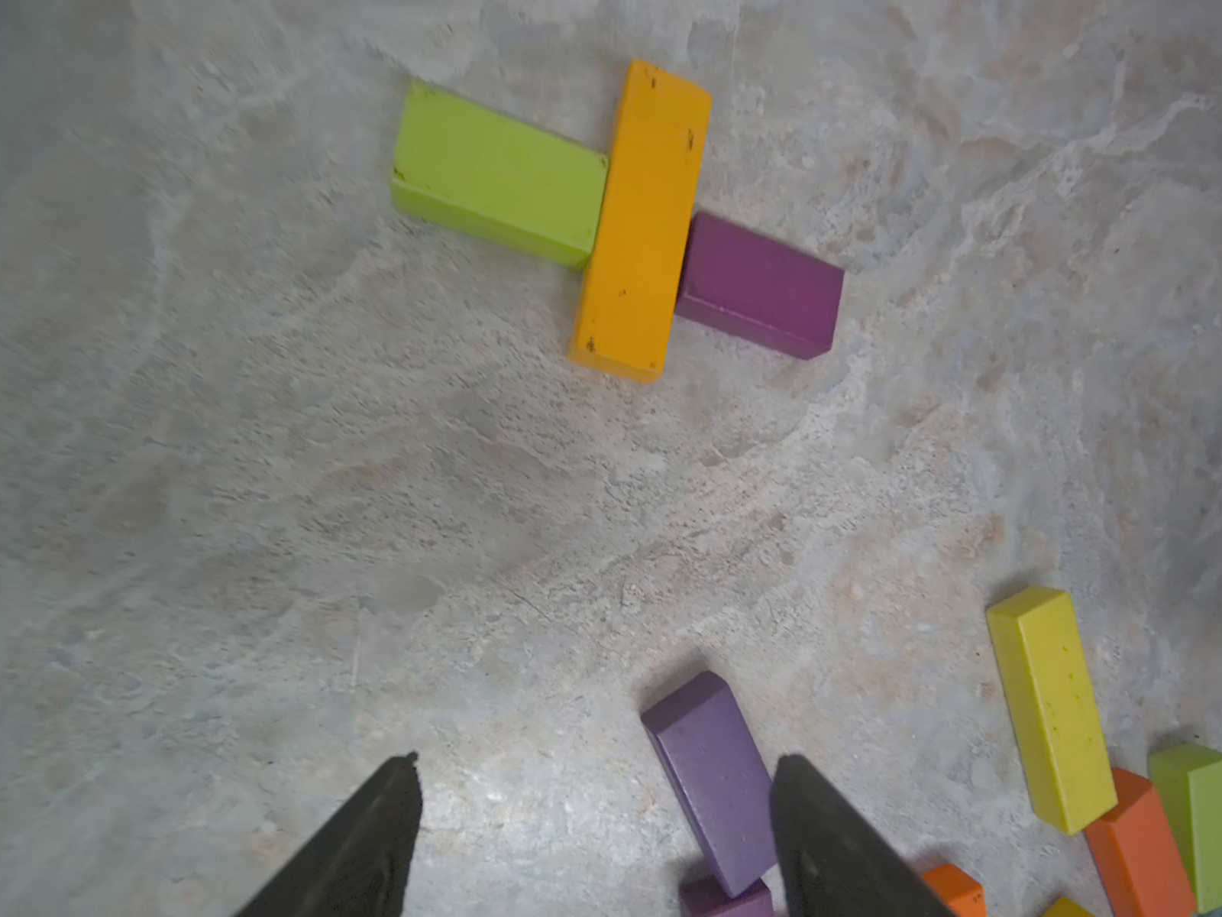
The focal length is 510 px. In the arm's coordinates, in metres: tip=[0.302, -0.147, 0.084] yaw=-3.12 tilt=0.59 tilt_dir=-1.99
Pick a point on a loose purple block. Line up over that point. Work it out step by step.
Loose purple block: pixel (711, 778)
Spot straight below the gripper: (539, 666)
Offset right in the image ≈ 0.052 m
Offset up in the image ≈ -0.033 m
Image right, in the arm's axes = (cos(yaw), sin(yaw)) = (cos(-3.12), sin(-3.12)) = (-1.000, -0.022)
Image up, in the arm's axes = (-sin(yaw), cos(yaw)) = (0.022, -1.000)
Move = offset right · image right + offset up · image up = 0.052 · (-1.000, -0.022) + (-0.033) · (0.022, -1.000) = (-0.053, 0.032) m
New position = tip + move = (0.302, -0.147) + (-0.053, 0.032) = (0.249, -0.115) m
Distance to move = √((-0.053)² + 0.032²) = 0.062 m
Lined up already (within 0.02 m)? 0.062 ≥ 0.02, so no
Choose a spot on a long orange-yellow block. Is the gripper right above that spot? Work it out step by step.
Long orange-yellow block: pixel (642, 221)
Spot straight below the gripper: (539, 666)
Offset right in the image ≈ 0.030 m
Offset up in the image ≈ 0.130 m
Image right, in the arm's axes = (cos(yaw), sin(yaw)) = (cos(-3.12), sin(-3.12)) = (-1.000, -0.022)
Image up, in the arm's axes = (-sin(yaw), cos(yaw)) = (0.022, -1.000)
Move = offset right · image right + offset up · image up = 0.030 · (-1.000, -0.022) + 0.130 · (0.022, -1.000) = (-0.027, -0.131) m
New position = tip + move = (0.302, -0.147) + (-0.027, -0.131) = (0.275, -0.278) m
Distance to move = √((-0.027)² + (-0.131)²) = 0.134 m
Lined up (within 0.02 m)? 0.134 ≥ 0.02, so no
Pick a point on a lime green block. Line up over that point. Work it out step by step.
Lime green block: pixel (495, 183)
Spot straight below the gripper: (539, 666)
Offset right in the image ≈ -0.016 m
Offset up in the image ≈ 0.135 m
Image right, in the arm's axes = (cos(yaw), sin(yaw)) = (cos(-3.12), sin(-3.12)) = (-1.000, -0.022)
Image up, in the arm's axes = (-sin(yaw), cos(yaw)) = (0.022, -1.000)
Move = offset right · image right + offset up · image up = -0.016 · (-1.000, -0.022) + 0.135 · (0.022, -1.000) = (0.019, -0.135) m
New position = tip + move = (0.302, -0.147) + (0.019, -0.135) = (0.321, -0.282) m
Distance to move = √(0.019² + (-0.135)²) = 0.136 m
Lined up already (within 0.02 m)? 0.136 ≥ 0.02, so no
